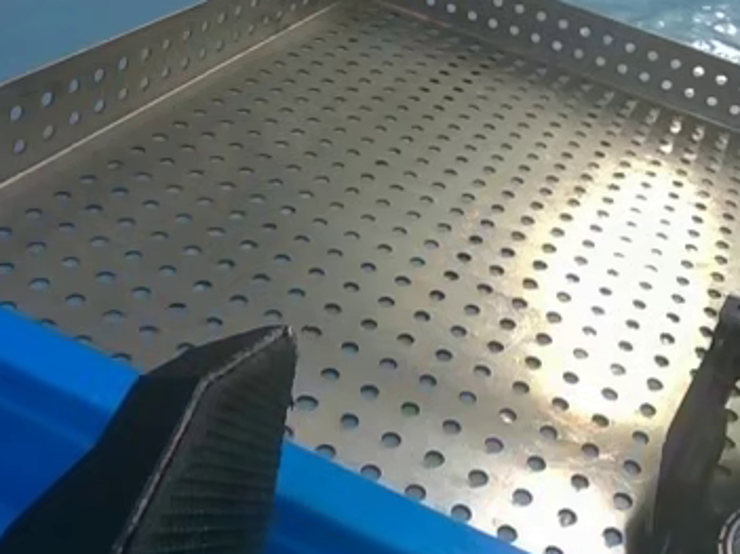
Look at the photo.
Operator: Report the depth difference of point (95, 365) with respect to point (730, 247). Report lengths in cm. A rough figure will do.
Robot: -19 cm
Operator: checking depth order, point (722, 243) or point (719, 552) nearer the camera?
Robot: point (719, 552)
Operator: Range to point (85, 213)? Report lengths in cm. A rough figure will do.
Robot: 33 cm
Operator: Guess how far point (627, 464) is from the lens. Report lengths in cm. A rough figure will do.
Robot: 27 cm
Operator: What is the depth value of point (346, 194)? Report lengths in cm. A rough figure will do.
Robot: 37 cm
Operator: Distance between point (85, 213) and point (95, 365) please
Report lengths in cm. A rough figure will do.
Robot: 15 cm
